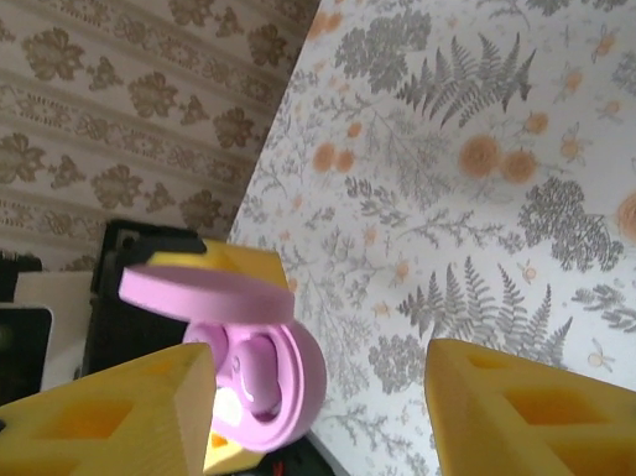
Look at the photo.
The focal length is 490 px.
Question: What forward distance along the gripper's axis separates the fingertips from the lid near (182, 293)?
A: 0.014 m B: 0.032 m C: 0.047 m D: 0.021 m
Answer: B

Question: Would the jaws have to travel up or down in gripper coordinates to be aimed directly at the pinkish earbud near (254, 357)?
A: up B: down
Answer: B

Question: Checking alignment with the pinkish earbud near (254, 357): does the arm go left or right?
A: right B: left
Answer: B

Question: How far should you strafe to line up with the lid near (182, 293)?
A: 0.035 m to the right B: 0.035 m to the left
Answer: B

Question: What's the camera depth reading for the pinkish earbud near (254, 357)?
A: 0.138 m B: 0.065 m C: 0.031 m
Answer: A

